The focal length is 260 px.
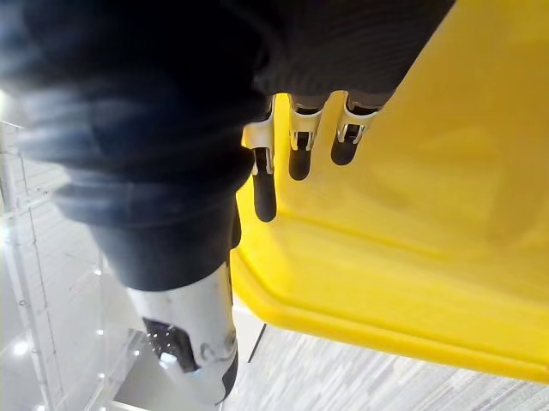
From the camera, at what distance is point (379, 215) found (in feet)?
0.545

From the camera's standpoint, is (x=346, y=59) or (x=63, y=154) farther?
(x=346, y=59)

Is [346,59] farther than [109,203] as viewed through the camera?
Yes

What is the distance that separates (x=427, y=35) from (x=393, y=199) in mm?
110

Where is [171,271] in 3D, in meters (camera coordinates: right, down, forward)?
(-0.021, 0.012, 0.056)

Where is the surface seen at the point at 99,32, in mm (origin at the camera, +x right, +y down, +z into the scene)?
(-24, -26, 36)

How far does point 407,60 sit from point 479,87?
0.105 m

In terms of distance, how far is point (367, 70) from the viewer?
0.075 metres

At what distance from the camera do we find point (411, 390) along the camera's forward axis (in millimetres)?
818

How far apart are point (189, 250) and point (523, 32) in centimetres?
19.5

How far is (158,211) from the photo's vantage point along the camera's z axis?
0.162ft

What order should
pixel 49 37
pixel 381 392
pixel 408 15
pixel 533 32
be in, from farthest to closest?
pixel 381 392 > pixel 533 32 > pixel 408 15 > pixel 49 37

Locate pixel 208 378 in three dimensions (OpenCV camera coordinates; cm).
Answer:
(-1.6, 4.5, 7.0)

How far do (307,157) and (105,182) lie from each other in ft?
0.388

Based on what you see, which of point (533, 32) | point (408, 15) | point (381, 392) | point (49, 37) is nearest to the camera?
point (49, 37)

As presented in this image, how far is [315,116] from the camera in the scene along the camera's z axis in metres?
0.123

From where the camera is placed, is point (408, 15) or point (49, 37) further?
point (408, 15)

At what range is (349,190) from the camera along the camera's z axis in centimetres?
16.4

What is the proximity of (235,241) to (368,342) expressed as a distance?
0.139 meters

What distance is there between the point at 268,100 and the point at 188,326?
0.062 m

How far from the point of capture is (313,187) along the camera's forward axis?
167mm

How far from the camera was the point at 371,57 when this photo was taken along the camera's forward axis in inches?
2.75

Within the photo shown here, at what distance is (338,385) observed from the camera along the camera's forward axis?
1.188 meters
